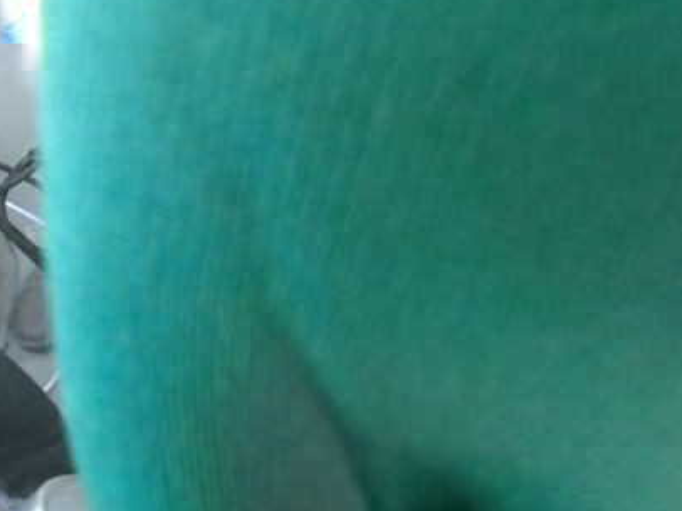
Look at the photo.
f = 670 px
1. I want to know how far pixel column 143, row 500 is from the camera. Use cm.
Maybe 5.0 centimetres.
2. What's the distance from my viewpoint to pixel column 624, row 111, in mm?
Approximately 55 millimetres.
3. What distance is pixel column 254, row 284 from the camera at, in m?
Pixel column 254, row 284 sits about 0.051 metres away.
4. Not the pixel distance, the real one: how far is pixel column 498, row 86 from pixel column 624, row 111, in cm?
That's roughly 1.0 centimetres.
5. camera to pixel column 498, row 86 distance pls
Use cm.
That's 5.3 centimetres.
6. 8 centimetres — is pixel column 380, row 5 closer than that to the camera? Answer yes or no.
yes
